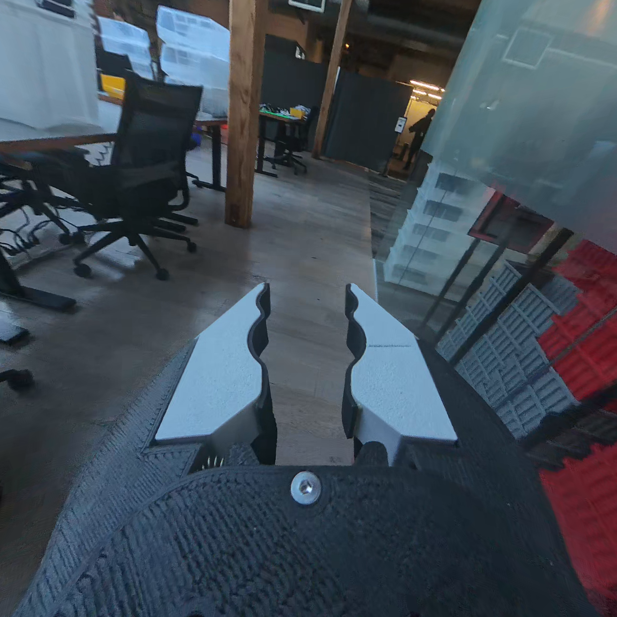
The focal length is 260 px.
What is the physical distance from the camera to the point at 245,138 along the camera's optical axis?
192.8cm

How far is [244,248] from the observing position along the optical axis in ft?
6.85

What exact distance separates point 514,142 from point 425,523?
1.09 meters

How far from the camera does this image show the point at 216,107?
1.98 metres

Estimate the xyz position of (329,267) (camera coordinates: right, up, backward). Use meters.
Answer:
(0.175, 0.344, -2.154)

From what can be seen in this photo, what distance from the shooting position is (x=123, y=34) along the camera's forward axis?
131.05 inches

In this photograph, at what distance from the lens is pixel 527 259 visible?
39.50 inches

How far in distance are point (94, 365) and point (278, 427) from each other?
79.3 centimetres

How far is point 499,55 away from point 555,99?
626 millimetres

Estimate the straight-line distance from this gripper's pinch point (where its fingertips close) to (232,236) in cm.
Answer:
223.7

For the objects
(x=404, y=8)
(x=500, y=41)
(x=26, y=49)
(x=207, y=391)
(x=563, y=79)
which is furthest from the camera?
(x=404, y=8)

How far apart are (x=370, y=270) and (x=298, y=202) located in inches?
62.84

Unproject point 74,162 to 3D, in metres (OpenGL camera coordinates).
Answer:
(-1.005, 0.628, -1.113)

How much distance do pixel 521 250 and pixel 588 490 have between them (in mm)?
773

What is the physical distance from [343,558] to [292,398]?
115.9 cm

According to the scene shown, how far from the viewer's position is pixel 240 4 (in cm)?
152.2

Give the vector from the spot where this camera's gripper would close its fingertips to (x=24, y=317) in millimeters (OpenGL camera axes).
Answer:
(-1281, -52, -1014)

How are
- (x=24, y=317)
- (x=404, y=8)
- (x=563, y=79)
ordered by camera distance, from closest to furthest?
1. (x=563, y=79)
2. (x=24, y=317)
3. (x=404, y=8)

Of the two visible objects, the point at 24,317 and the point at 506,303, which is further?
the point at 24,317

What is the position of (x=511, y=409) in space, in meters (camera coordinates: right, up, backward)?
(0.696, -0.347, -0.889)

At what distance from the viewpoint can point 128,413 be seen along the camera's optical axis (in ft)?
0.22

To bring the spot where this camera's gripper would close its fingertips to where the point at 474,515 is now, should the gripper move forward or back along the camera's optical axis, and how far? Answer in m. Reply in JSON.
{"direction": "back", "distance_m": 0.106}

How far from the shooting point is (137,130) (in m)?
1.09

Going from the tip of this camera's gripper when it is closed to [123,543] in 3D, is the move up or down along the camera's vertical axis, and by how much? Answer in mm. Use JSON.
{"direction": "down", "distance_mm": 53}

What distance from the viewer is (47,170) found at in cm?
117.0

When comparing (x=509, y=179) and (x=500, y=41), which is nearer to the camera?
(x=509, y=179)

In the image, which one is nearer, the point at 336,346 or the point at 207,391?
the point at 207,391
